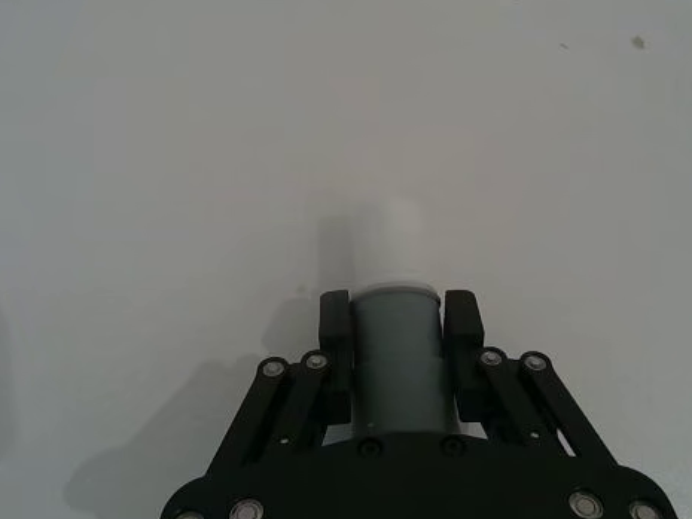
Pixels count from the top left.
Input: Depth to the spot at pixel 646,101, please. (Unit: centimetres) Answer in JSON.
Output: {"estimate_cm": 20.3}
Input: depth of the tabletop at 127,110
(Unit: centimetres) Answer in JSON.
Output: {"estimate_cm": 21.2}
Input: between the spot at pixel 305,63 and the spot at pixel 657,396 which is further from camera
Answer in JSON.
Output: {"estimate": "spot at pixel 305,63"}
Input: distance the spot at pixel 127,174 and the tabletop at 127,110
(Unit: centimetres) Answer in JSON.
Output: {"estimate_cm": 2.7}
